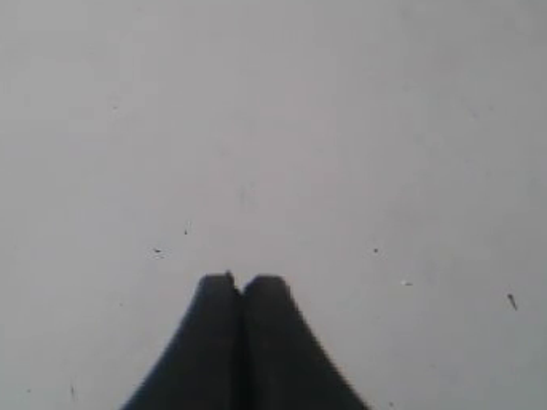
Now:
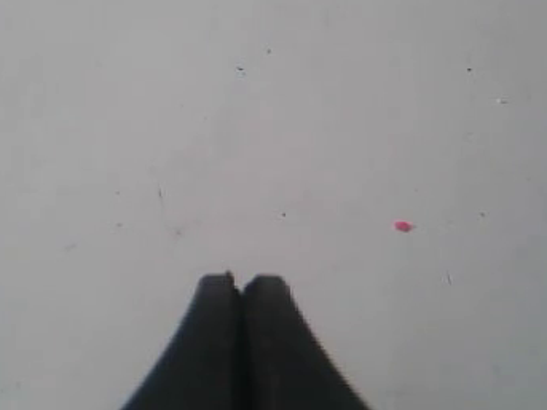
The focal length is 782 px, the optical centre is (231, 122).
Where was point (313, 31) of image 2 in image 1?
[229, 210]
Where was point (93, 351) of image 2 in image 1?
out of view
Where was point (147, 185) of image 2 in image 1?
[62, 380]
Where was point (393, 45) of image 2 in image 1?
[305, 225]
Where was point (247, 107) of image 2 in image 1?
[165, 292]
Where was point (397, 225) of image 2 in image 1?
out of view
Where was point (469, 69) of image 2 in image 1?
[376, 250]
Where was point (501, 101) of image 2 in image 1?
[406, 282]
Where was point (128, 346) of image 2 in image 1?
out of view
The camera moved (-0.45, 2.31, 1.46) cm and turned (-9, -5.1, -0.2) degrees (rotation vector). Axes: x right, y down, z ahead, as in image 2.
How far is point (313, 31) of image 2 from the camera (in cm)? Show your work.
Same point in image 1: (229, 210)
Lens distortion: small
Without the rotation = (229, 210) rotated by (9, 5.1, 0.2) degrees = (299, 87)
Shift in y = 87 - 31 = 56 px
Pixels from centre = 87 - 122 = -35 px
Depth = (focal length * move down - pixels from centre * move ahead) / shift = (782 * 2.31 - (-35) * 1.46) / 56 = (1806.42 - (-51.1)) / 56 = 1857.52 / 56 = 33.2 cm
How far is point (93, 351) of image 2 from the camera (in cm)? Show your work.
Same point in image 1: out of view, so can't triangulate
Estimated depth: about 23.2 cm
